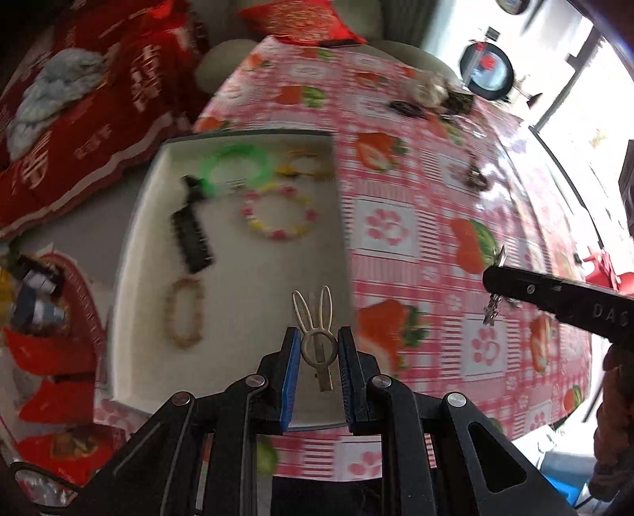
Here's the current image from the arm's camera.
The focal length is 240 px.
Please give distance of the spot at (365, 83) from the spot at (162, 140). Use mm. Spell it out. Eight hundred forty-four millimetres.
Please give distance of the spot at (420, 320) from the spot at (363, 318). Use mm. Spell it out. Fifty-eight millimetres.
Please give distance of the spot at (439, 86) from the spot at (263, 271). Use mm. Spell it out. Four hundred eighty millimetres.
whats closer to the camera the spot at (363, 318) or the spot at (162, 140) The spot at (363, 318).
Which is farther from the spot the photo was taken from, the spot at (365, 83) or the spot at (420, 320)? The spot at (365, 83).
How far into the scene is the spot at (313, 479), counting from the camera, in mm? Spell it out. One hundred fifty-five millimetres.
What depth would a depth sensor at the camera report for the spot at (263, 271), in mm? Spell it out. Two hundred sixteen millimetres.
